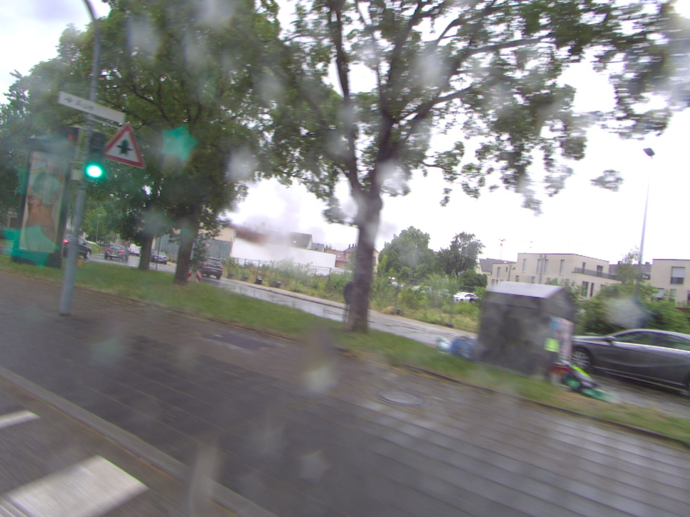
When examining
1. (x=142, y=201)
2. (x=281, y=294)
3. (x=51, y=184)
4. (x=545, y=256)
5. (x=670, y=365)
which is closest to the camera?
(x=670, y=365)

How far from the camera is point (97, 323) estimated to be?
7.58 m

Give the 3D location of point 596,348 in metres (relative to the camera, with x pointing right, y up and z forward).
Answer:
(6.75, -2.33, 11.20)

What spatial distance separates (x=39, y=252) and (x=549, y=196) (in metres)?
16.5

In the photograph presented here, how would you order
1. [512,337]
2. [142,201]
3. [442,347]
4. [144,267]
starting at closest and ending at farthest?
[512,337] < [442,347] < [142,201] < [144,267]

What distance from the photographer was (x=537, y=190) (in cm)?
771

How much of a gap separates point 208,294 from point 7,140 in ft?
145

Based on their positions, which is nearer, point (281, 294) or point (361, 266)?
point (361, 266)

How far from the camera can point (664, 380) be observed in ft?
32.9

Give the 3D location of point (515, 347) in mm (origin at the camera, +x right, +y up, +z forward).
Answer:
(3046, -1525, 7517)

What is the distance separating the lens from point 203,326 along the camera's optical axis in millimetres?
8088

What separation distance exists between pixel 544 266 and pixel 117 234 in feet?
216

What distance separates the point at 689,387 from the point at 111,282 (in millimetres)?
15846

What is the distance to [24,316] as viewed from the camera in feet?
23.8

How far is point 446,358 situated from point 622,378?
22.9 ft

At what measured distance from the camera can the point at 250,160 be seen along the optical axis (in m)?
14.3

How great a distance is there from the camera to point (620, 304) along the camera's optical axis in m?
14.5

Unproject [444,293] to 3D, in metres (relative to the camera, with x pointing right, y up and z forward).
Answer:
(10.78, -3.64, 45.73)

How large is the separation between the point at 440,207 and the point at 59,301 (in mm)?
10449

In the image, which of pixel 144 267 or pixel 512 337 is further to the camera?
pixel 144 267

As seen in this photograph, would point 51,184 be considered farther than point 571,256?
No

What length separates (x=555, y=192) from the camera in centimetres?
751

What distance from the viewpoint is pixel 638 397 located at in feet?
28.2
